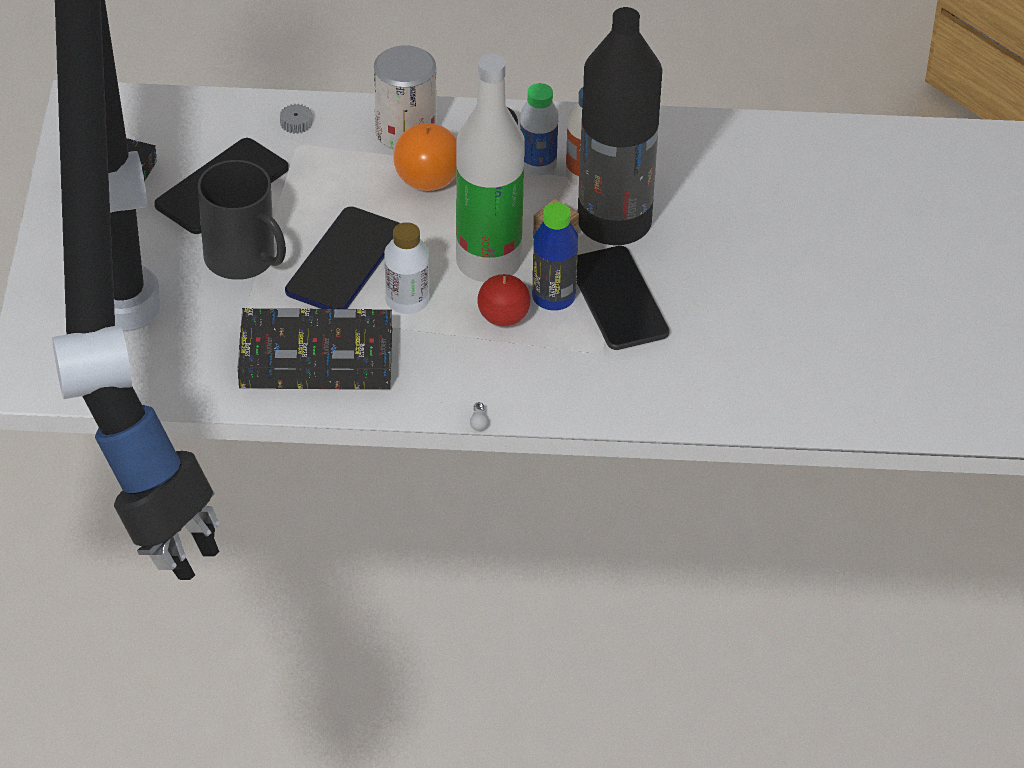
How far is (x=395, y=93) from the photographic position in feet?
11.657

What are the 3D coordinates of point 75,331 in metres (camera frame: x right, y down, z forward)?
(-0.427, -0.051, 2.950)

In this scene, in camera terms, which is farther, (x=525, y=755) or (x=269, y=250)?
(x=525, y=755)

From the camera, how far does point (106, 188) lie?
3.049m

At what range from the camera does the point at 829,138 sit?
365.2 centimetres

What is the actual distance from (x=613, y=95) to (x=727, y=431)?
39.4cm

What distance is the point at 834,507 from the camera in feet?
14.408

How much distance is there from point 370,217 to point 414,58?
0.201 metres

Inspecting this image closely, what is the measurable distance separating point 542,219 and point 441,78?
1566mm

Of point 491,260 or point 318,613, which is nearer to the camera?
point 491,260

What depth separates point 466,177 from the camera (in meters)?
3.368

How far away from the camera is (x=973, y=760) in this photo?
4088 millimetres

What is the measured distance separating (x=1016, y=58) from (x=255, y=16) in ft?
4.205

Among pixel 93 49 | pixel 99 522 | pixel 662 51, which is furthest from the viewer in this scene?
pixel 662 51

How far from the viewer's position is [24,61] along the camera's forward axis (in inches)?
198.04

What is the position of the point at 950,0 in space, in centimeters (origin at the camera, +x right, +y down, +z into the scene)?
(70.8, -61.9, 486.4)

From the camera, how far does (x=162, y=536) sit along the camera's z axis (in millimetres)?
2985
